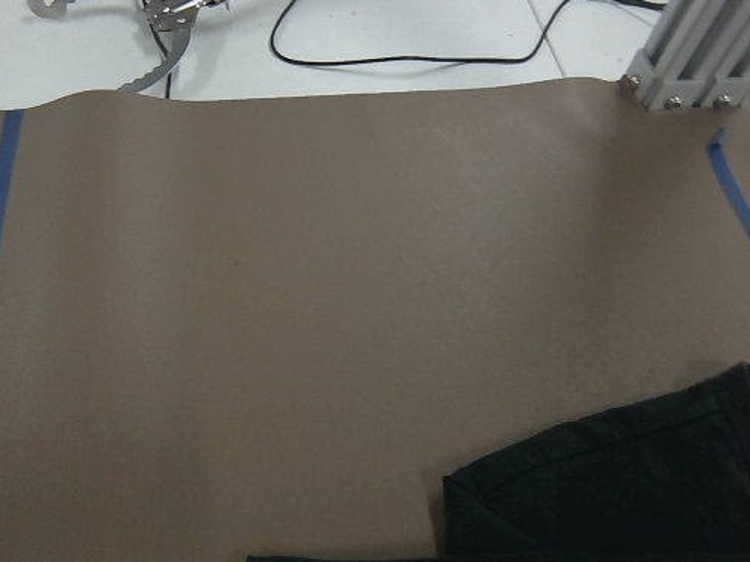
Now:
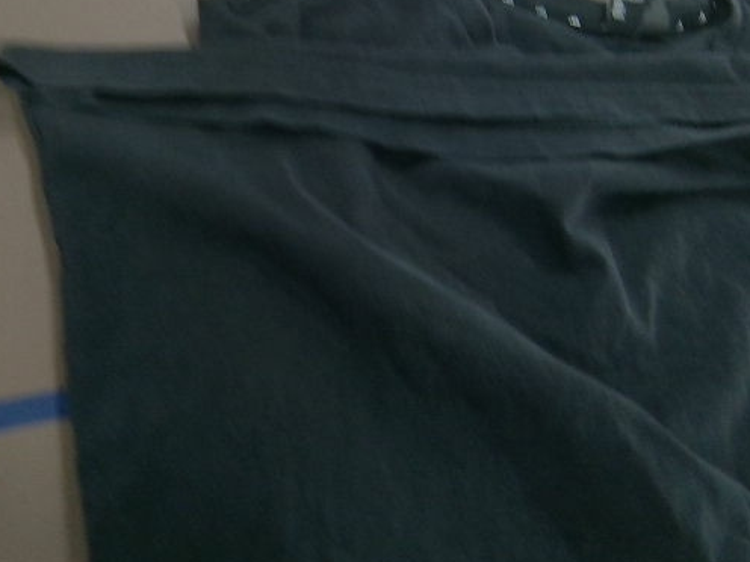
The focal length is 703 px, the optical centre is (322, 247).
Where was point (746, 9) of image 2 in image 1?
out of view
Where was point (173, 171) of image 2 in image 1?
out of view
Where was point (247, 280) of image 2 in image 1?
out of view
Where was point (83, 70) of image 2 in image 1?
out of view
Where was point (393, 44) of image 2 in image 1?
[670, 525]
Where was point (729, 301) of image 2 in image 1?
out of view
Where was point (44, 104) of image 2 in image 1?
out of view
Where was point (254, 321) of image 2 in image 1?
out of view
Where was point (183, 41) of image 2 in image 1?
[429, 536]
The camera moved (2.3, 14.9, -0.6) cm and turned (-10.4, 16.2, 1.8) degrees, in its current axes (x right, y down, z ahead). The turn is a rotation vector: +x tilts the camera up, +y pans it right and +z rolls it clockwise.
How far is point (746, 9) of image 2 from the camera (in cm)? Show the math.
In image 1: out of view, so can't triangulate
Estimated depth: about 43.3 cm
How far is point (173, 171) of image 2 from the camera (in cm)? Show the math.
In image 1: out of view, so can't triangulate
Estimated depth: about 26.0 cm
